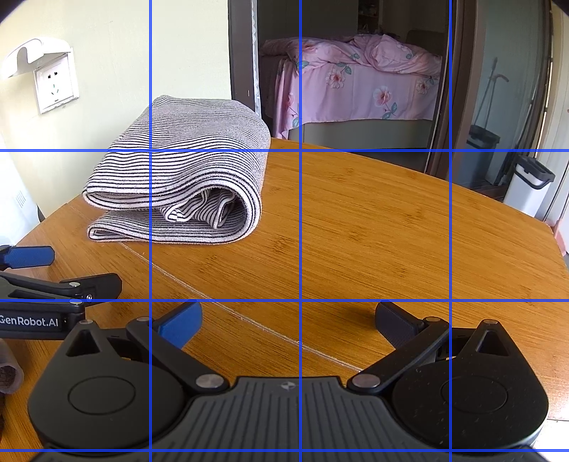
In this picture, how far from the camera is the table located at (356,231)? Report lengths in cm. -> ~22.0 centimeters
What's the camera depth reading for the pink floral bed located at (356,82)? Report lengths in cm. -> ~113.1 centimeters
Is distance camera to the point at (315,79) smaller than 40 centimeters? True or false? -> false
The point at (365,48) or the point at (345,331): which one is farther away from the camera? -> the point at (365,48)
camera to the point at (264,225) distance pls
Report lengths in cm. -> ~22.5 centimeters
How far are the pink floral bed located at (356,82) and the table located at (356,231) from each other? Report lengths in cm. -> ~123.7 centimeters
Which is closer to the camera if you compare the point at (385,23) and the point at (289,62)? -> the point at (289,62)
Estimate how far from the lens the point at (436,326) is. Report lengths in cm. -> ~8.0 centimeters
